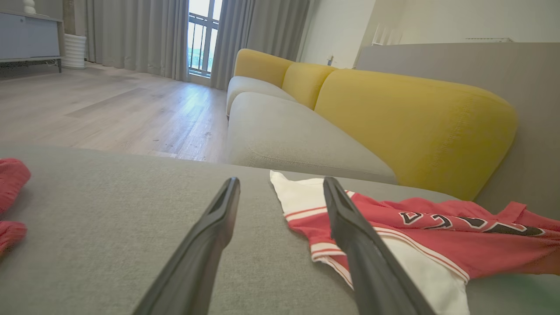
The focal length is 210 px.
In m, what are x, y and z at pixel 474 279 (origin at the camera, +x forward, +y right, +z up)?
(0.265, 0.254, -0.147)

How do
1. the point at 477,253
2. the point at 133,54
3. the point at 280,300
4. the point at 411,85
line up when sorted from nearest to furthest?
the point at 280,300
the point at 477,253
the point at 411,85
the point at 133,54

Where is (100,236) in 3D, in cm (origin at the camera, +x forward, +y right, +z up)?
(19.6, -16.9, -6.6)

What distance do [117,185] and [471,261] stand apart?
45.5 cm

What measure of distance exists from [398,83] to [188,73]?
3.171 m

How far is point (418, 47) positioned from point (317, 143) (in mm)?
1008

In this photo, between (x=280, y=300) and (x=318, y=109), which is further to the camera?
(x=318, y=109)

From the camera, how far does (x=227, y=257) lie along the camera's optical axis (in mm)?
208

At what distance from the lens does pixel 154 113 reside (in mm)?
1633

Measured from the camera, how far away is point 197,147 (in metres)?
1.291

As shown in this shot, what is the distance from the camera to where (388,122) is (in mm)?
883

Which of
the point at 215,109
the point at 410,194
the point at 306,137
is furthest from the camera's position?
the point at 215,109

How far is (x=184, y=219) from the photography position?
0.239 m

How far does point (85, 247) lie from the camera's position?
0.183 m

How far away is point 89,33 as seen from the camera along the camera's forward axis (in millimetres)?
2677

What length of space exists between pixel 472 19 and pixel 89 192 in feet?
5.945

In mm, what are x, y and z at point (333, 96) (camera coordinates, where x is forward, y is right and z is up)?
(1399, 349, 464)

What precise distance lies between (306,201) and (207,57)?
11.980ft

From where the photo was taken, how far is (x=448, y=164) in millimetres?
680

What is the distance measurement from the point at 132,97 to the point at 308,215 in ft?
7.108

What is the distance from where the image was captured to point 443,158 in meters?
0.676

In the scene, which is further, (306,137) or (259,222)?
(306,137)

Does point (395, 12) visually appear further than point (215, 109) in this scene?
No
